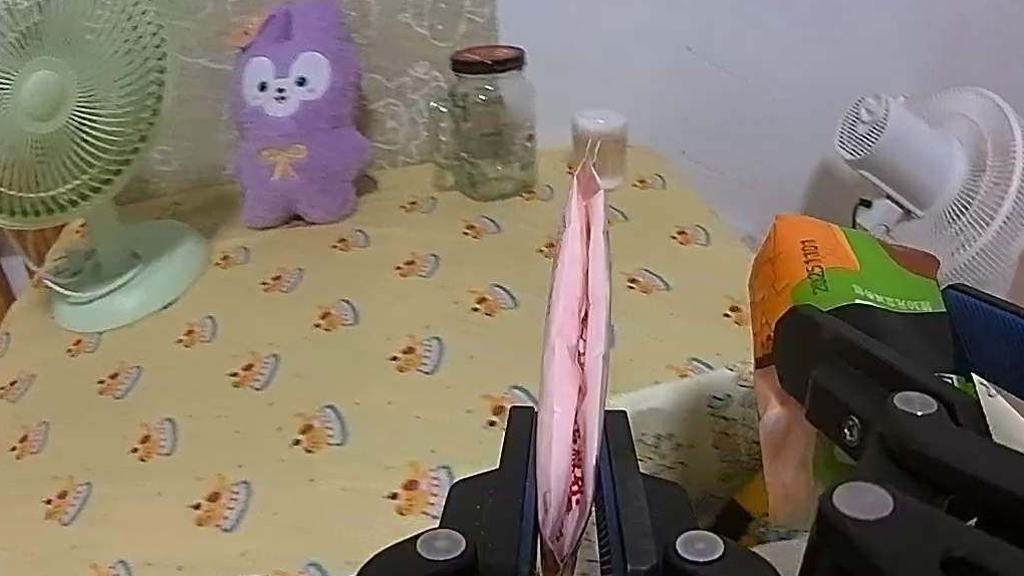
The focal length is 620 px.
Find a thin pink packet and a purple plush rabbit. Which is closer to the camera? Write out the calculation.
Thin pink packet: at (578, 304), depth ~ 10.7 cm
Purple plush rabbit: at (293, 95), depth ~ 52.1 cm
Compare the depths: 10.7 < 52.1
Answer: thin pink packet
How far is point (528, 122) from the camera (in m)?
0.58
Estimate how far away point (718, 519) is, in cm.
24.8
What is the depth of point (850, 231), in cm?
13.8
